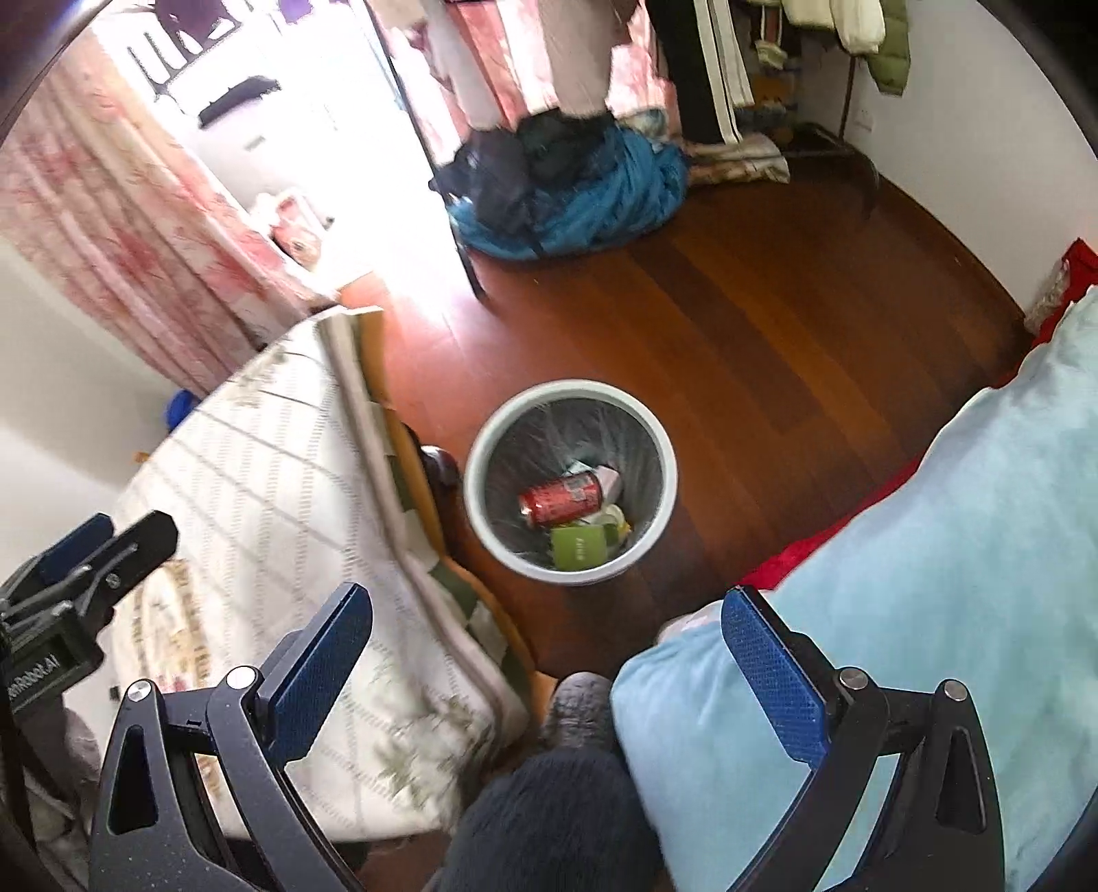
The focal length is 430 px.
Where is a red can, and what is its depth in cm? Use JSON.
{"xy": [562, 499], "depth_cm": 61.1}
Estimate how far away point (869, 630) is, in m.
0.14
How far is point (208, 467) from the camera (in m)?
0.42
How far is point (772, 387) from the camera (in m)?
0.78
